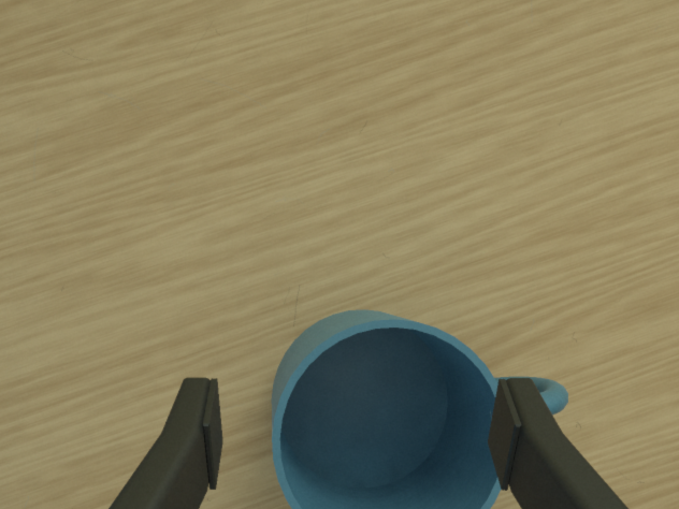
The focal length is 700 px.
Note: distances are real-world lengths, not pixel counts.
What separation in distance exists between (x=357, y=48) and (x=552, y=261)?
14.6 cm

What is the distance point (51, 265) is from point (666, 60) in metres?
0.328

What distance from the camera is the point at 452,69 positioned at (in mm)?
358

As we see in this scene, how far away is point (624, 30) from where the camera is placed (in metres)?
0.368

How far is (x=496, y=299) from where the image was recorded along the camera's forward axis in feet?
1.168

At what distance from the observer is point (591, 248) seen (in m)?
0.362

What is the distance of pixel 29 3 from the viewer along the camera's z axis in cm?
33.9

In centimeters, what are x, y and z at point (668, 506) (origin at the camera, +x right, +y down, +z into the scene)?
(16.6, 12.7, 36.1)

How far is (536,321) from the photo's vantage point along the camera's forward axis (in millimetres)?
358

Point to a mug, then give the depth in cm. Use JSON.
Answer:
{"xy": [386, 419], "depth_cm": 34.4}

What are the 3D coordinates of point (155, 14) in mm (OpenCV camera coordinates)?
(-91, -119, 344)

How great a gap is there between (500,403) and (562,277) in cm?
22.2

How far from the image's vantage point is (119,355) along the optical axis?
0.337 meters

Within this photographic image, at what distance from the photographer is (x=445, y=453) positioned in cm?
32.8

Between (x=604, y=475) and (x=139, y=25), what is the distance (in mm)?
323
